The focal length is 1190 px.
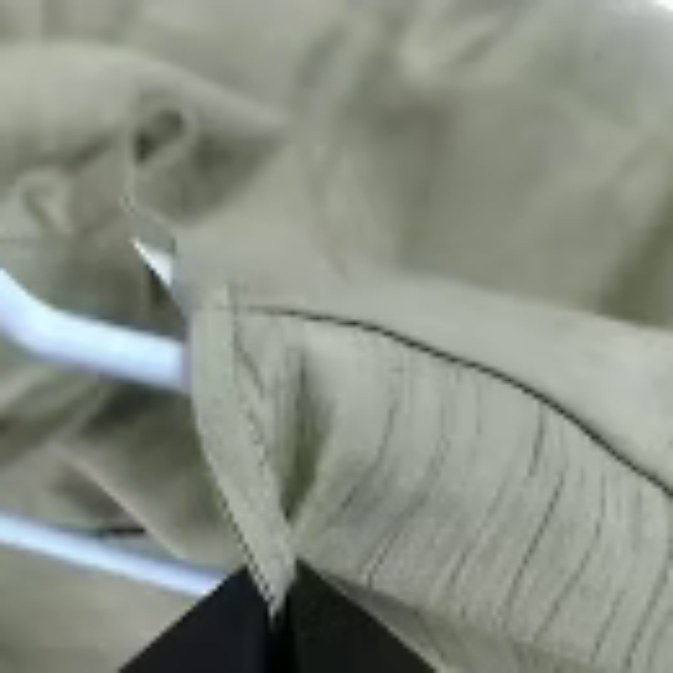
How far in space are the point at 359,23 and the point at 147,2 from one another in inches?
2.72

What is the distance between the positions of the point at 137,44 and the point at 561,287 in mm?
159

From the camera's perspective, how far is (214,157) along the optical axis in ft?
1.235

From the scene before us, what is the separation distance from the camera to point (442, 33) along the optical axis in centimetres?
40.0

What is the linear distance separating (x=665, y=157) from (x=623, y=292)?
0.047m

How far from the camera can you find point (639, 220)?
1.304 ft

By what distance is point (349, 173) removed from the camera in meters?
0.392

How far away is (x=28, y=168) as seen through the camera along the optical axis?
36.6cm

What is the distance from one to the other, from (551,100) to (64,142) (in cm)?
15.8

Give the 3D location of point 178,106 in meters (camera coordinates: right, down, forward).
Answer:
(-0.049, -0.071, 0.374)

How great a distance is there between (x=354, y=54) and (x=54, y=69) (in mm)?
97

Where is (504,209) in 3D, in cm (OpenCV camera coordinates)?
(5.5, -4.1, 39.7)

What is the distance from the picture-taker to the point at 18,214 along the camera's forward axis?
14.12 inches

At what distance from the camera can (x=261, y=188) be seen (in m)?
0.379

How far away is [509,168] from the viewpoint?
39.8cm

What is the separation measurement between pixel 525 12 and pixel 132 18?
0.128 meters

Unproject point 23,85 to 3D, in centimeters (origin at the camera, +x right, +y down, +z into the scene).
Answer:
(-9.5, -7.6, 36.5)

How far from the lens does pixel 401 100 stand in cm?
39.8
